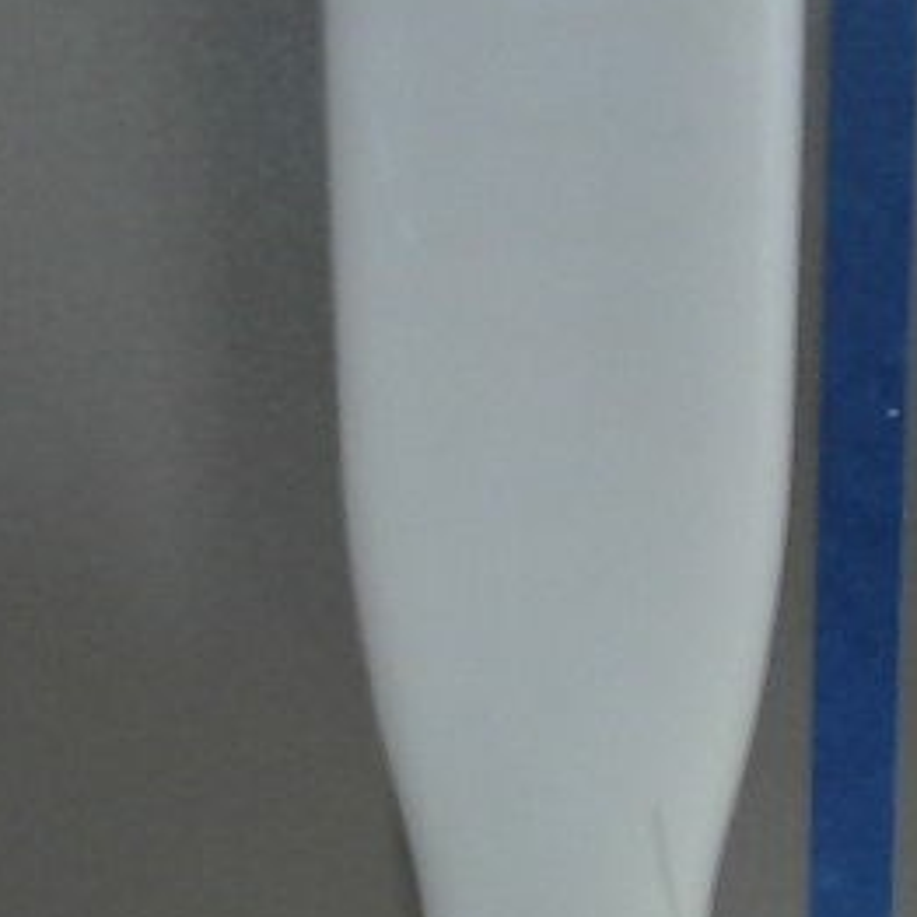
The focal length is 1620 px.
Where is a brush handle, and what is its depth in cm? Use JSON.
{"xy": [554, 491], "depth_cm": 14.5}
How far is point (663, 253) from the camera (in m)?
0.142
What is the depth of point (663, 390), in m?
0.144
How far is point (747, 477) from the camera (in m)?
0.148
